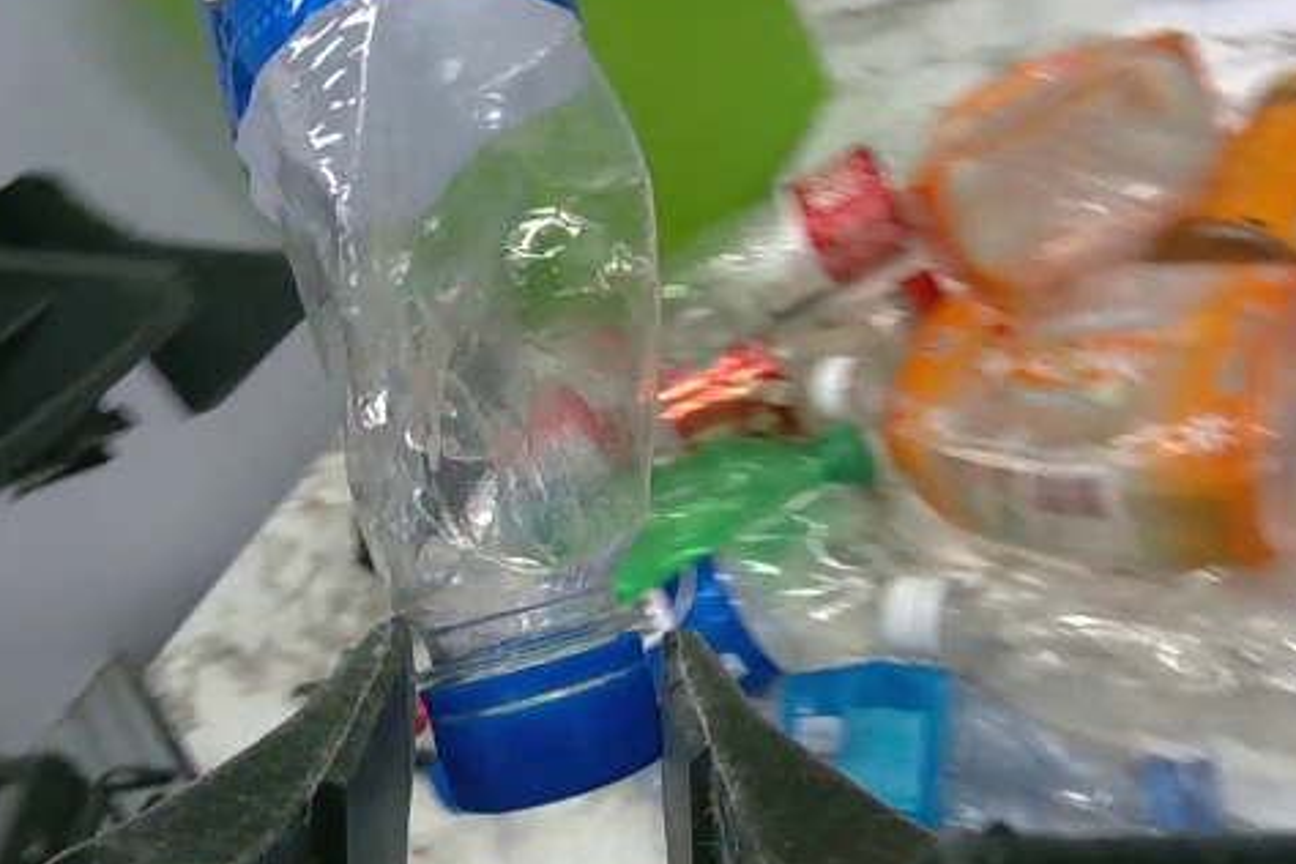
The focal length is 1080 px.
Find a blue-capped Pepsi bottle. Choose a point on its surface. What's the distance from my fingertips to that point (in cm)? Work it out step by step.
Where the fingertips would meet: at (554, 649), depth ≈ 14.9 cm
Blue-capped Pepsi bottle: at (438, 151), depth ≈ 12.8 cm
Ahead = object depth - fingertip depth = 12.8 - 14.9 = -2.1 cm
Right of the fingertips ≈ -1.3 cm
Down from the fingertips ≈ -6.2 cm
Straight-line distance = sqrt(ahead^2 + right^2 + down^2) = sqrt((-2.1)^2 + (-1.3)^2 + (-6.2)^2) = 6.7 cm
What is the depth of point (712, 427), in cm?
50.4
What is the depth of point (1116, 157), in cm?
38.6
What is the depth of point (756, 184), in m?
0.67
